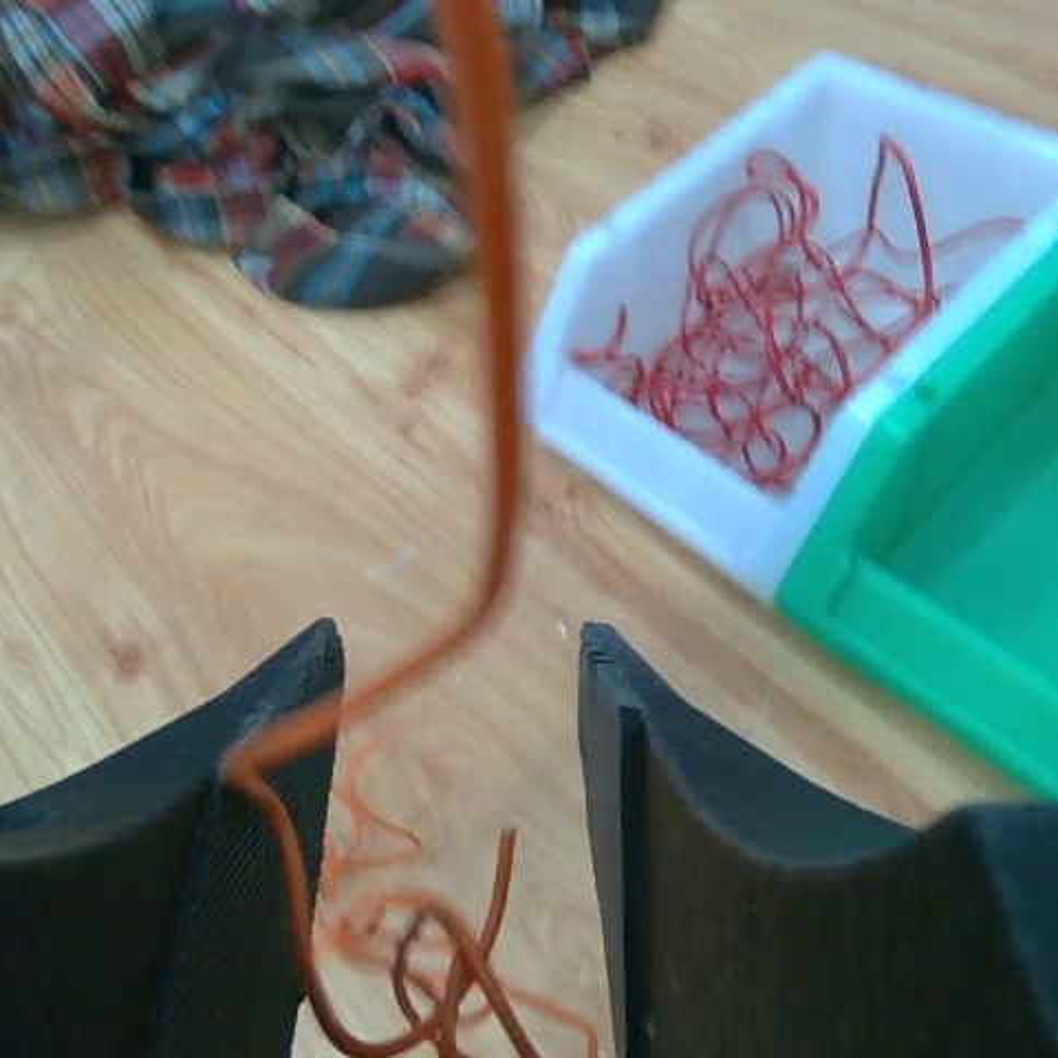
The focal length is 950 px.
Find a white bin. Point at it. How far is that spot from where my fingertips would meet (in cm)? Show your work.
Where the fingertips would meet: pixel (462, 648), depth ≈ 14.9 cm
White bin: pixel (999, 170), depth ≈ 32.7 cm
Ahead = object depth − fingertip depth = 32.7 − 14.9 = 17.8 cm
Right of the fingertips ≈ 18.0 cm
Down from the fingertips ≈ -14.2 cm
Distance = √(ahead² + right² + down²) = √(17.8² + 18.0² + (-14.2)²) = 29.0 cm
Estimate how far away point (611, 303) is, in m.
0.341
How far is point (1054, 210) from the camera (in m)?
0.298
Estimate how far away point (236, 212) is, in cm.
45.6
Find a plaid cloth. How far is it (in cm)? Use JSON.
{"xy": [239, 115], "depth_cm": 44.3}
